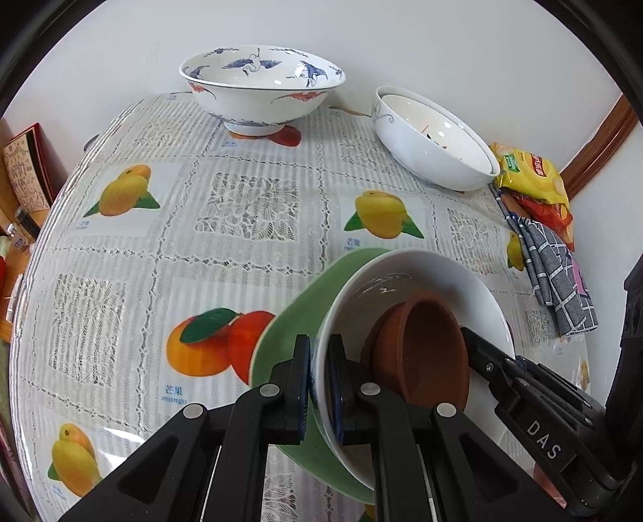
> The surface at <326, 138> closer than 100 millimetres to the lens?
no
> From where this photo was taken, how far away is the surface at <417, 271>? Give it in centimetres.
around 12.8 centimetres
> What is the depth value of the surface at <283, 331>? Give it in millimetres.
around 119 millimetres
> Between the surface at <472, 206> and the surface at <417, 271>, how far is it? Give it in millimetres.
around 253 millimetres
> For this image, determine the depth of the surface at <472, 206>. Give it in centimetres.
around 29.1 centimetres
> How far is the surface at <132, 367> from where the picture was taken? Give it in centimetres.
around 12.1 centimetres
